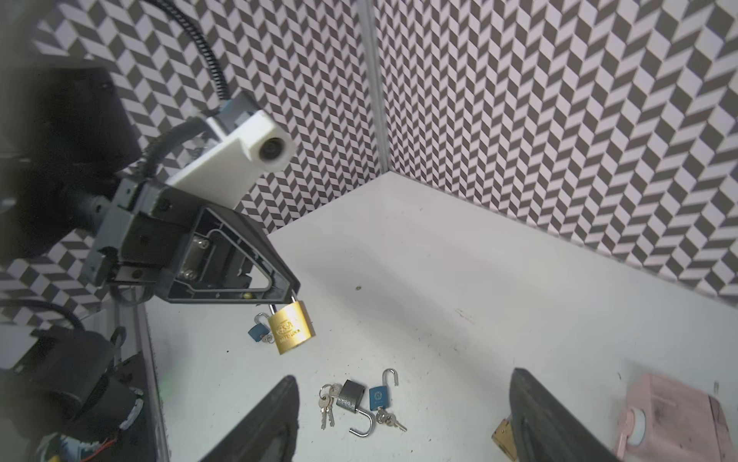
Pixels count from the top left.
Query: Someone says the brass padlock at (x=290, y=324) is nearer to the camera than the silver key at (x=324, y=400). Are they right?
Result: Yes.
Query: Camera's-eye view: which sideways move, left or right, would carry the gripper clear of the silver key at (x=324, y=400)?
Result: Right.
Query: With view-space z negative in front of the camera, would the small blue padlock at (x=380, y=392) or the brass padlock at (x=290, y=324) have a z of smaller magnitude? Answer the small blue padlock at (x=380, y=392) or the brass padlock at (x=290, y=324).
Result: The brass padlock.
